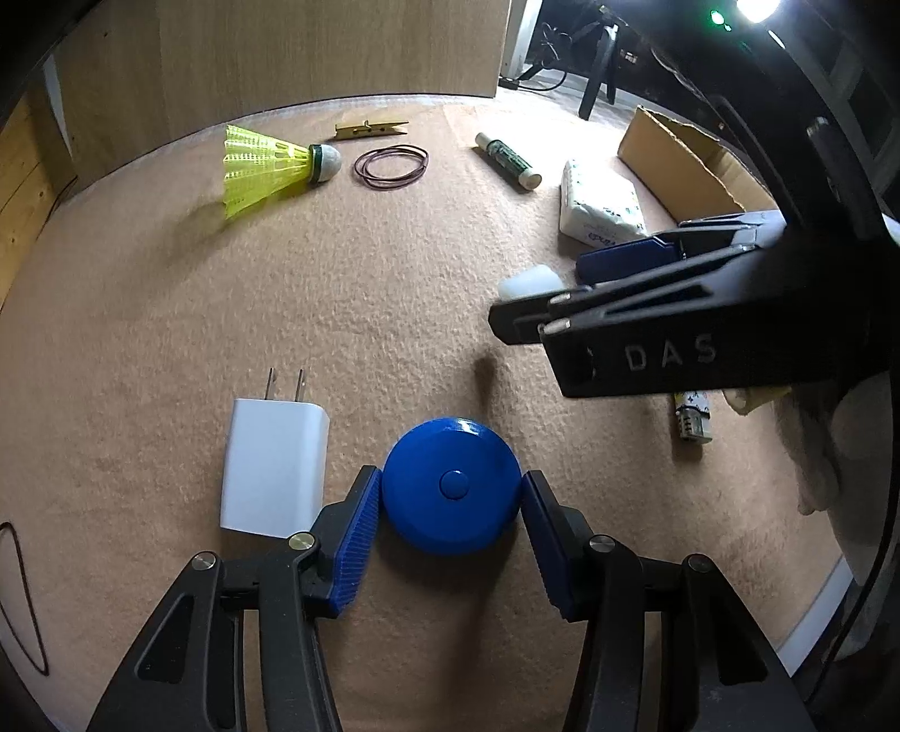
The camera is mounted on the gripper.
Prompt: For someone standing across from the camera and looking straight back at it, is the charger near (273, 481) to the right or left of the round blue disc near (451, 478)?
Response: right

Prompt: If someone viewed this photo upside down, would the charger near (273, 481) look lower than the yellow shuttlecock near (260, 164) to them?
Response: no

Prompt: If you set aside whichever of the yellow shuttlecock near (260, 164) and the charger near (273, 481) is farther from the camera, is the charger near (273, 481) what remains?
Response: yes

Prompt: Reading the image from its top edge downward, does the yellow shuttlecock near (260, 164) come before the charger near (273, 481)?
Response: yes

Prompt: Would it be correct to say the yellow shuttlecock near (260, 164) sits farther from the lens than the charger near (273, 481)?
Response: yes

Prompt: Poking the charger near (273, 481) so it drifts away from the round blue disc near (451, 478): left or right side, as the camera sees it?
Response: right

